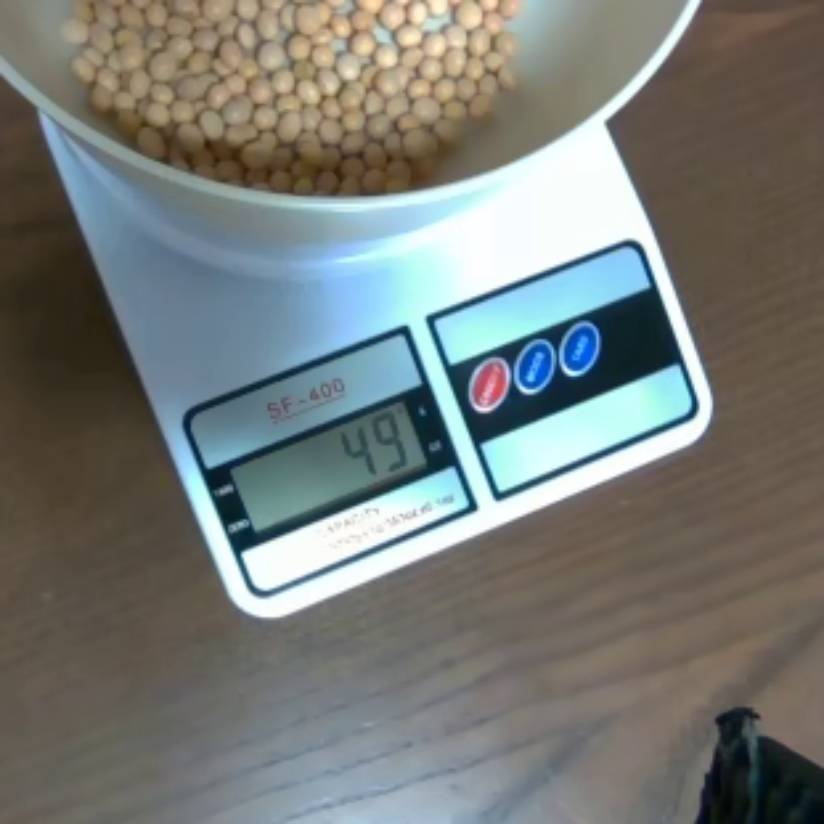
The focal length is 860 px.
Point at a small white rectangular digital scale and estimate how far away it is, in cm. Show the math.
Pixel: (409, 385)
Endpoints: (140, 378), (630, 184)
Apparent size = sqrt((630 - 140)**2 + (378 - 184)**2) = 527 px
Actual size ~ 15.3 cm
Depth = focal length * actual size / apparent size = 860 * 15.3 / 527 = 25.0 cm
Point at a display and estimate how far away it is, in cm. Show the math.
Pixel: (356, 454)
Endpoints: (243, 499), (414, 435)
Apparent size = sqrt((414 - 243)**2 + (499 - 435)**2) = 183 px
Actual size ~ 5.2 cm
Depth = focal length * actual size / apparent size = 860 * 5.2 / 183 = 24.4 cm
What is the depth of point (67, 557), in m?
0.252
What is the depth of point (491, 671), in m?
0.260
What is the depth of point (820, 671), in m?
0.268
